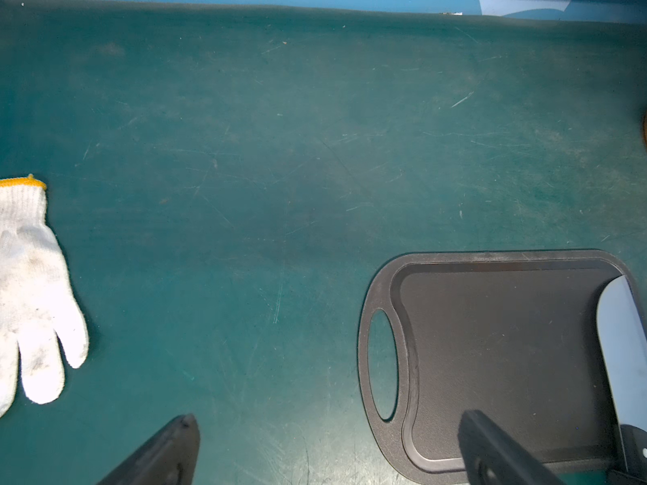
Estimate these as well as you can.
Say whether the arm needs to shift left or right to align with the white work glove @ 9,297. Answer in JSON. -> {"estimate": "left"}
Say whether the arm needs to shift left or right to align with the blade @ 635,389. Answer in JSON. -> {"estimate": "right"}
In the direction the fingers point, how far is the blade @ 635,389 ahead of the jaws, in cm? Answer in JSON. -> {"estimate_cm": 12.6}
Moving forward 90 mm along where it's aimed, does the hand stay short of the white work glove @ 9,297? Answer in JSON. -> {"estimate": true}
